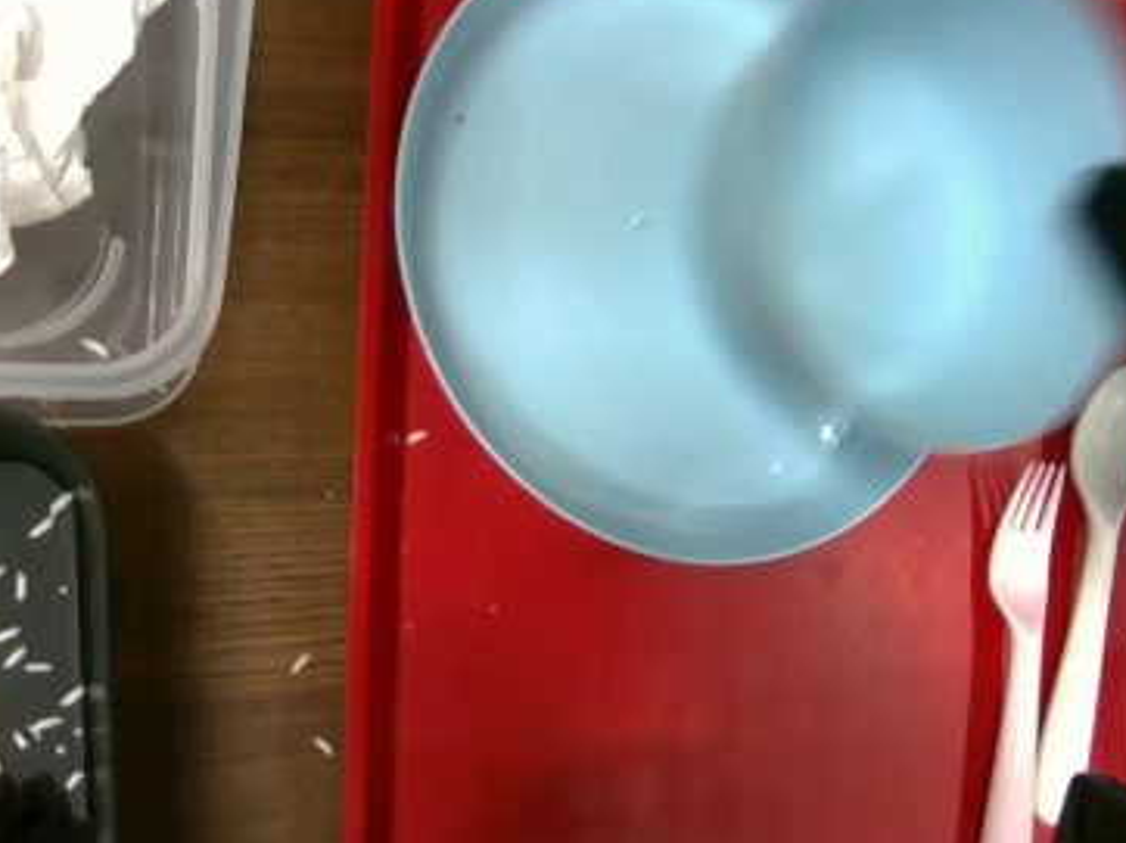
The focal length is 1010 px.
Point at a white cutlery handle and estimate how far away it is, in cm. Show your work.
Location: (1077, 682)
Opposite edges: (1053, 823), (1098, 528)
Span in the image = sqrt((1098 - 1053)^2 + (823 - 528)^2) = 298 px
Physical span ≈ 10.1 cm
Depth = focal length * physical span / span in the image = 1010 * 10.1 / 298 = 34.2 cm
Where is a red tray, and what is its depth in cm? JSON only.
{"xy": [670, 741], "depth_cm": 29.7}
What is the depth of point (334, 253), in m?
0.268
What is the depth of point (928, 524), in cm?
33.1
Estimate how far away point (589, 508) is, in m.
0.276
